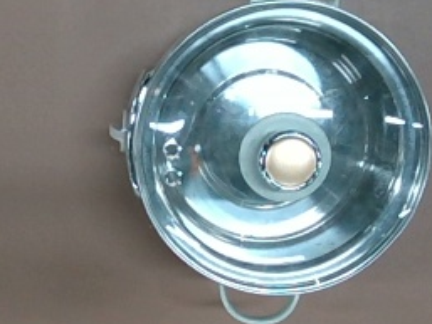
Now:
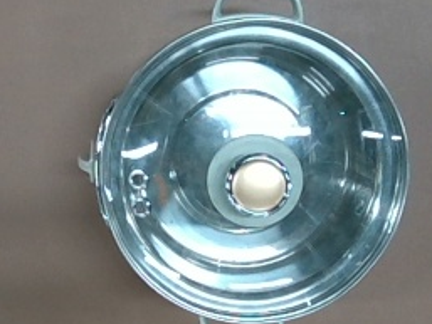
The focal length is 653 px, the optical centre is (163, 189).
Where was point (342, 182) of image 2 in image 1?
[360, 164]
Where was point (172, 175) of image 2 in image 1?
[197, 149]
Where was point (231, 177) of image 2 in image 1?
[264, 152]
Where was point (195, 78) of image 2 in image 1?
[226, 56]
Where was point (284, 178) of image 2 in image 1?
[315, 156]
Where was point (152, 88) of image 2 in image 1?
[187, 62]
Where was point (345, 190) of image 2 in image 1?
[364, 172]
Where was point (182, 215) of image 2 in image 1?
[205, 190]
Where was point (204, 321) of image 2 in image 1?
[224, 290]
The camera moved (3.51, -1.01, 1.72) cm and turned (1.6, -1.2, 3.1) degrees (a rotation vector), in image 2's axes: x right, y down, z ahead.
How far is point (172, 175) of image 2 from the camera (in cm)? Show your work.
Match in image 1: (197, 149)
Lens distortion: small
Without the rotation = (197, 149) rotated by (-1.6, 1.2, -3.1) degrees = (209, 165)
Parallax in x = 209 - 172 = 37 px
Pixels from centre = 209 - 163 = 46 px
Depth = (focal length × move right - pixels from centre × move ahead) / parallax = (653 × 3.51 - 46 × 1.72) / 37 = (2292.03 - 79.12) / 37 = 2212.91 / 37 = 59.8 cm
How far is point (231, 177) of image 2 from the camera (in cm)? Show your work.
Match in image 1: (264, 152)
Lens distortion: small
Without the rotation = (264, 152) rotated by (-1.6, 1.2, -3.1) degrees = (276, 164)
Parallax in x = 276 - 231 = 45 px
Pixels from centre = 276 - 163 = 113 px
Depth = (focal length × move right - pixels from centre × move ahead) / parallax = (653 × 3.51 - 113 × 1.72) / 45 = (2292.03 - 194.36) / 45 = 2097.67 / 45 = 46.6 cm
